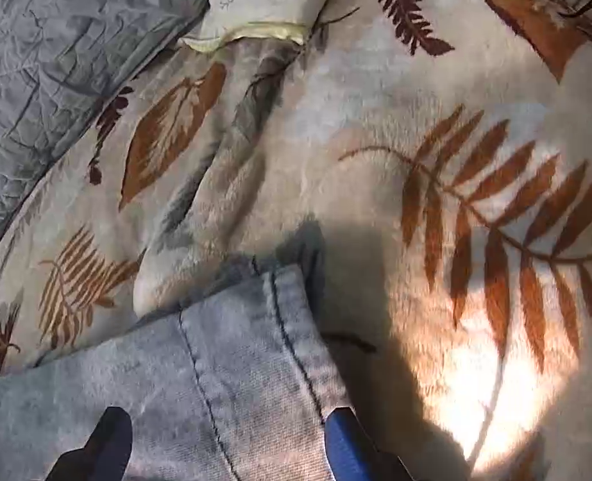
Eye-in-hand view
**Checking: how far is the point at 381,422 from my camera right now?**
Close to 6.3 in.

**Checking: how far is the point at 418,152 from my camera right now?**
Close to 8.3 in.

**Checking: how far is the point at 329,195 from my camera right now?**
Close to 8.9 in.

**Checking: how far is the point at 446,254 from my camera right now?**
Close to 7.1 in.

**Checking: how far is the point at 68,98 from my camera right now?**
Close to 15.6 in.

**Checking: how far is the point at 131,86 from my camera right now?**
Close to 17.1 in.

